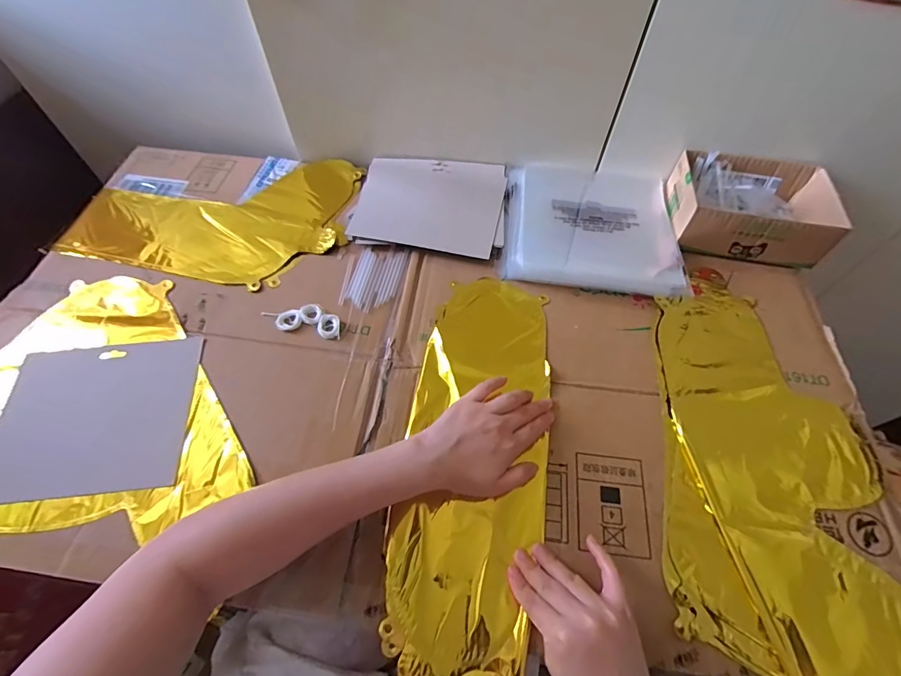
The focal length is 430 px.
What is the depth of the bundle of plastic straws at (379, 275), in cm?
55.0
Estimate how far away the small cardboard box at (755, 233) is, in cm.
57.2
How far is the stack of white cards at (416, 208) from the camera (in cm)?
61.1
